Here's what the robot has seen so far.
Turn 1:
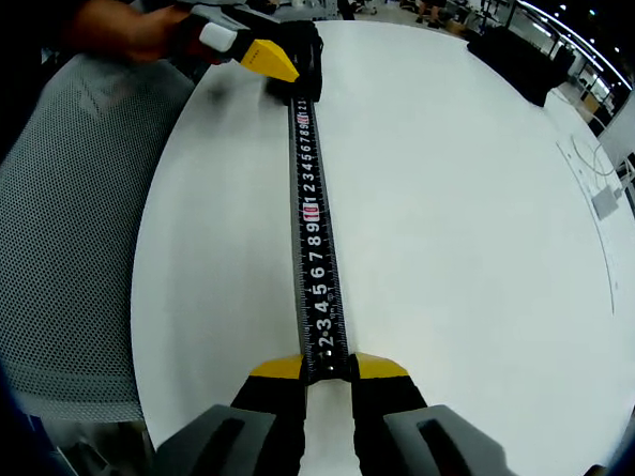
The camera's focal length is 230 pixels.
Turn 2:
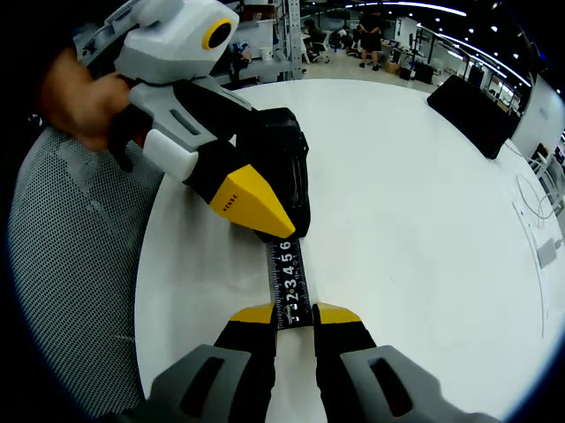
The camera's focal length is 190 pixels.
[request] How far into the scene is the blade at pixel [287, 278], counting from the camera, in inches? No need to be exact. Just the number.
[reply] 5
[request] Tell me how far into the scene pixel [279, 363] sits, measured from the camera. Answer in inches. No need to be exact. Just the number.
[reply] 4
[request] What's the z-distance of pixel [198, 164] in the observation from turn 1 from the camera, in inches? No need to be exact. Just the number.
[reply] 7
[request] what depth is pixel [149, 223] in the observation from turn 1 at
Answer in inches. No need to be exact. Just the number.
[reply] 7
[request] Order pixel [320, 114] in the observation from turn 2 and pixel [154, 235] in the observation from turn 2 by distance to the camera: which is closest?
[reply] pixel [154, 235] in the observation from turn 2
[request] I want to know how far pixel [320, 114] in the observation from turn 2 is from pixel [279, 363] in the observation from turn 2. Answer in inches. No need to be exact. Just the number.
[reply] 13
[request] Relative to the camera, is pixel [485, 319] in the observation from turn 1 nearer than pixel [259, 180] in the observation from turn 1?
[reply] yep
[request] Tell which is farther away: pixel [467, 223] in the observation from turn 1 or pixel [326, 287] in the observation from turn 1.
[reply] pixel [467, 223] in the observation from turn 1
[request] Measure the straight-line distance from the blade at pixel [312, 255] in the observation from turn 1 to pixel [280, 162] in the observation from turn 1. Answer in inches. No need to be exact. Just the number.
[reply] 4
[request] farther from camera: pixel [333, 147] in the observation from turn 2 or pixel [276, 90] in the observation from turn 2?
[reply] pixel [276, 90] in the observation from turn 2
